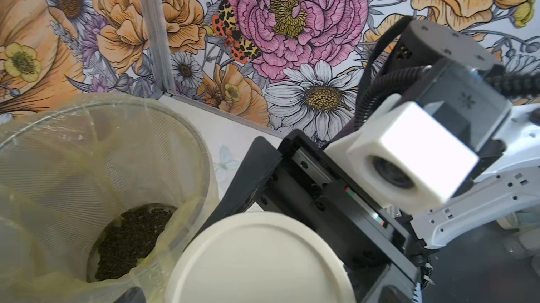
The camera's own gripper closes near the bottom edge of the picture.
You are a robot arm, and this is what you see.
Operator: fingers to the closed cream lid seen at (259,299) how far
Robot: 0.3 centimetres
